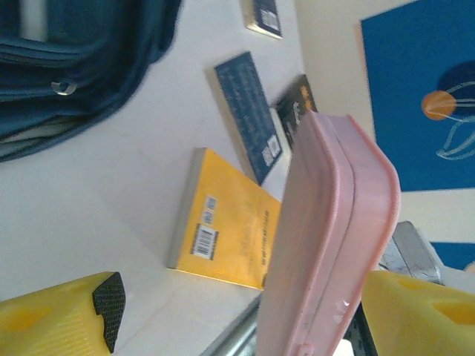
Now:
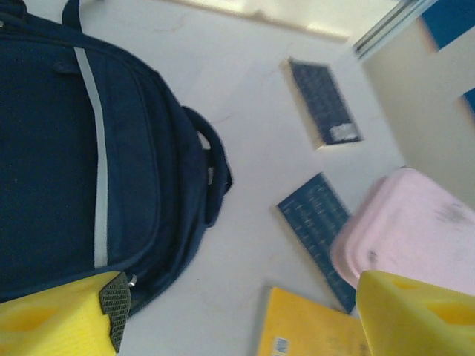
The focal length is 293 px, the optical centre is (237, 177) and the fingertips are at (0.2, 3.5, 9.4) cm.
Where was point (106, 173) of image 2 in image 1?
out of view
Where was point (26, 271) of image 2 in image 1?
out of view
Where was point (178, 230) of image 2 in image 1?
[132, 40]
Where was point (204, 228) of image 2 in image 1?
[155, 57]
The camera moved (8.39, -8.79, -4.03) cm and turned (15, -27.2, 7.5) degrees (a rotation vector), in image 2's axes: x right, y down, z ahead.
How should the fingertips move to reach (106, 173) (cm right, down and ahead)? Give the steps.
Match in image 1: out of view, so can't triangulate
Estimated depth ≈ 25.4 cm
Right of the camera ≈ -11.5 cm
Down from the camera ≈ -0.3 cm
From the fingertips = (right, down, depth) − fingertips = (-11.5, -0.3, 25.4) − (0.2, 3.5, 9.4) = (-11.7, -3.8, 16.0) cm
Would closing now pinch that exact spot? no
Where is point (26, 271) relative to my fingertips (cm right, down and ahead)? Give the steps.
Match in image 1: out of view, so can't triangulate
Estimated depth ≈ 22.0 cm
Right of the camera ≈ -16.1 cm
Down from the camera ≈ 7.1 cm
From the fingertips = (right, down, depth) − fingertips = (-16.1, 7.1, 22.0) − (0.2, 3.5, 9.4) = (-16.3, 3.6, 12.6) cm
Would closing now pinch that exact spot? no
